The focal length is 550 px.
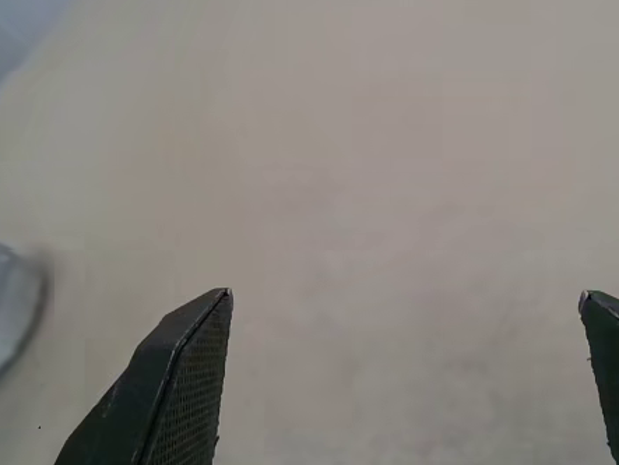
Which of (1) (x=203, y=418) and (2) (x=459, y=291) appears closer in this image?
(1) (x=203, y=418)

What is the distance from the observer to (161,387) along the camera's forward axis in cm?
7.5

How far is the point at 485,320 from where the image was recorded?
172 mm

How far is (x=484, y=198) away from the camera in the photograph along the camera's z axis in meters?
0.197

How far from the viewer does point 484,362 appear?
16.4cm

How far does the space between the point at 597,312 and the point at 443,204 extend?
11.5 cm

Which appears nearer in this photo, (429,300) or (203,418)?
(203,418)

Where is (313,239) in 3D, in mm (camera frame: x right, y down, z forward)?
(2, 3, 237)

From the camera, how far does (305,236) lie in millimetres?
241

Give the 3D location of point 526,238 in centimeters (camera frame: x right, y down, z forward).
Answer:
(7.2, 0.2, 17.9)

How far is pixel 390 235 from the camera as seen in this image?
0.701 ft

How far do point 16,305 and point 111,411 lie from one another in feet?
0.935

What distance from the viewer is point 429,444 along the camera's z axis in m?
0.161

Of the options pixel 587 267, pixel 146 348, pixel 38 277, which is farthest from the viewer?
pixel 38 277

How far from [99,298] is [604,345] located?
0.271 metres

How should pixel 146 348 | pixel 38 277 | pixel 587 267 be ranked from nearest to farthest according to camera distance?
pixel 146 348 < pixel 587 267 < pixel 38 277

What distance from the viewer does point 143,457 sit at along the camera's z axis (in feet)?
0.220

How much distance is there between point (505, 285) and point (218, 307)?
0.358 feet

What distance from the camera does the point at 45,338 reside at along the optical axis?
0.314 m

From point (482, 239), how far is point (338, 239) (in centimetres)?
6.3

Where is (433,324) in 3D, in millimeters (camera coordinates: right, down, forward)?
(41, 30, 182)

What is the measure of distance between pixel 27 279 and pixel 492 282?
0.897ft
